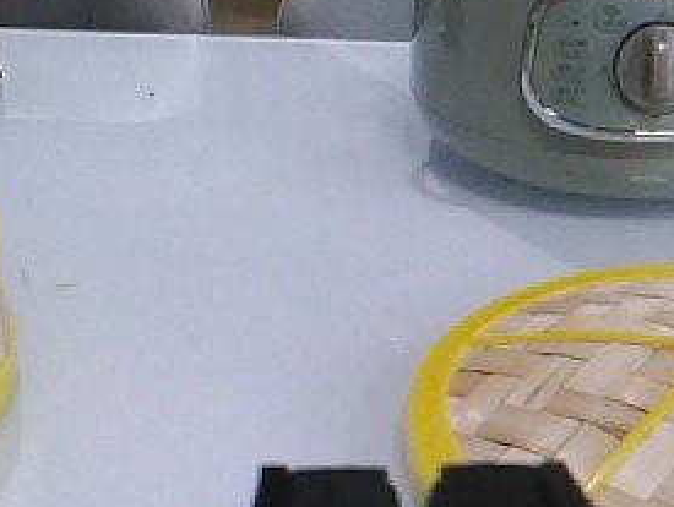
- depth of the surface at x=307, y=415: 18.1 inches
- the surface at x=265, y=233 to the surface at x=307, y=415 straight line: 6.3 inches
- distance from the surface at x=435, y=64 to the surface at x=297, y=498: 20.9 inches
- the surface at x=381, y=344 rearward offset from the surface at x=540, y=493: 15.5 inches
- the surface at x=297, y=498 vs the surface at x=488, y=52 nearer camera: the surface at x=297, y=498
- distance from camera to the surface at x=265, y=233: 23.7 inches
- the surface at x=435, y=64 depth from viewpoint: 24.5 inches
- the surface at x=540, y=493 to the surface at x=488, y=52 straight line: 19.4 inches
